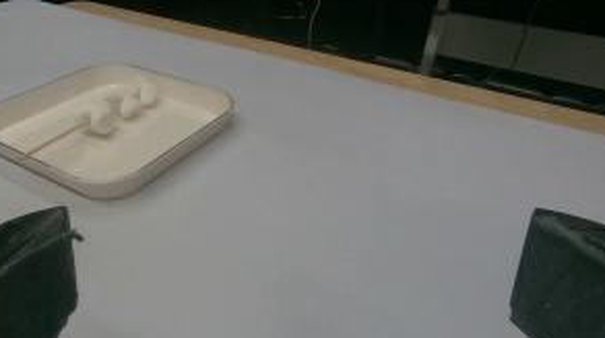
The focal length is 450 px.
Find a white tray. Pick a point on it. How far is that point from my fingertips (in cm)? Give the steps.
Where the fingertips would meet: at (282, 225), depth ~ 11.2 cm
White tray: at (104, 165), depth ~ 30.2 cm
Forward = object depth - fingertip depth = 30.2 - 11.2 = 19.0 cm
Right of the fingertips ~ -10.5 cm
Down from the fingertips ~ -2.9 cm
Distance = sqrt(forward**2 + right**2 + down**2) = sqrt(19.0**2 + (-10.5)**2 + (-2.9)**2) = 21.9 cm
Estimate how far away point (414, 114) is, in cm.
38.1
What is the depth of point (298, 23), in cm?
190.0
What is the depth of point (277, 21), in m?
1.828
